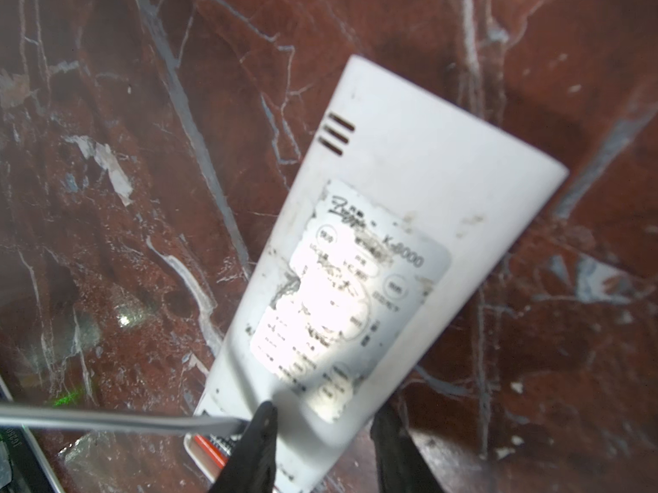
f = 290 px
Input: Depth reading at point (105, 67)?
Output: 127 millimetres.
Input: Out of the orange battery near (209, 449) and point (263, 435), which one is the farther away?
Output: The orange battery near (209, 449).
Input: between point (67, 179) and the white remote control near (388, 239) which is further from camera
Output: Point (67, 179).
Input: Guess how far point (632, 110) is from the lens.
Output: 65 millimetres.
